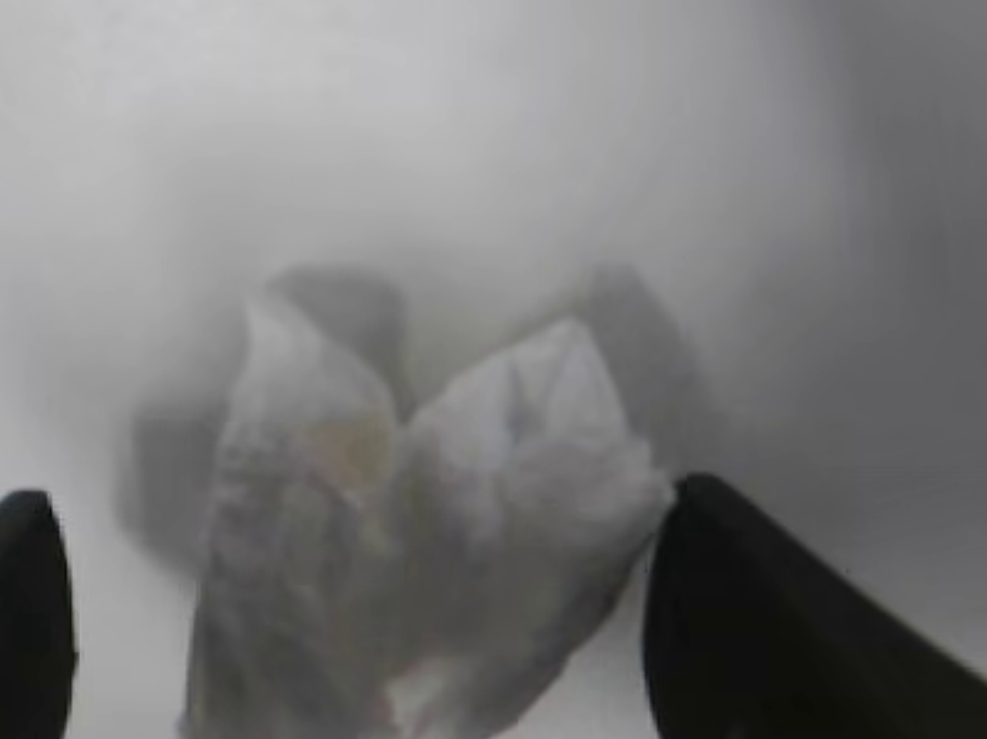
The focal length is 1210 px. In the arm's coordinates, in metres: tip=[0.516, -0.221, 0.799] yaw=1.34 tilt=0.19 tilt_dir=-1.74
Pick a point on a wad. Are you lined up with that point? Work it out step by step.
Wad: at (393, 574)
Where the gripper would land: (363, 584)
Offset right in the image ≈ 0.003 m
Offset up in the image ≈ 0.001 m
Image right, in the arm's axes = (cos(yaw), sin(yaw)) = (cos(1.34), sin(1.34)) = (0.229, 0.973)
Image up, in the arm's axes = (-sin(yaw), cos(yaw)) = (-0.973, 0.229)
Move = offset right × image right + offset up × image up = 0.003 × (0.229, 0.973) + 0.001 × (-0.973, 0.229) = (0.000, 0.003) m
Target = tip + move = (0.516, -0.221) + (0.000, 0.003) = (0.516, -0.218) m
Distance to move = √(0.000² + 0.003²) = 0.003 m
Lined up (within 0.02 m)? 0.003 < 0.02, so yes
